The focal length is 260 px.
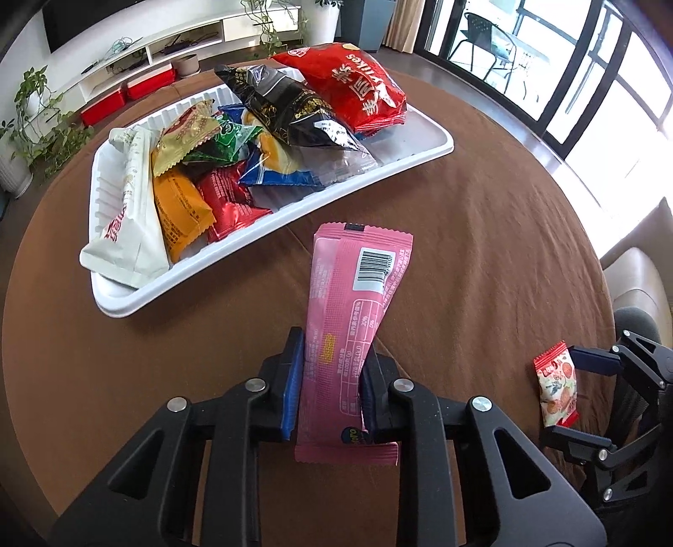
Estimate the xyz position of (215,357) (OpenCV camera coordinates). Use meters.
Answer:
(-0.058, 0.046, 0.121)

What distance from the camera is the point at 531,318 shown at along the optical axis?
0.144m

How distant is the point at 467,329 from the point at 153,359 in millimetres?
186

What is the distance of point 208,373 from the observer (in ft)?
0.382

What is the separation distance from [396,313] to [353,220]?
66 millimetres

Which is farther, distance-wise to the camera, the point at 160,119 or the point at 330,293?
the point at 160,119

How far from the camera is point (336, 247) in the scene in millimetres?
117

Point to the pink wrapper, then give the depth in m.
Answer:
[351, 333], 0.098 m

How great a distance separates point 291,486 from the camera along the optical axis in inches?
3.67

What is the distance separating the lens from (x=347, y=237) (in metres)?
0.119

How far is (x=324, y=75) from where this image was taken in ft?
0.534

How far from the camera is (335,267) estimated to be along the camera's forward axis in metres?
0.113

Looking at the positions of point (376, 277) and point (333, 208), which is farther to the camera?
point (333, 208)

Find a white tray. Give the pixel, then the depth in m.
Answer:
(241, 237), 0.119 m

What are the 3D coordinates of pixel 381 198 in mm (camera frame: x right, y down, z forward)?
(39, -51, 177)

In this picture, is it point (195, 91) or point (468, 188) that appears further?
point (195, 91)

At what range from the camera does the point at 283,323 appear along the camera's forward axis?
13.3 cm

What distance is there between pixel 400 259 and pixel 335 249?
3.0 cm

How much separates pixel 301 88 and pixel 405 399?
0.190 m
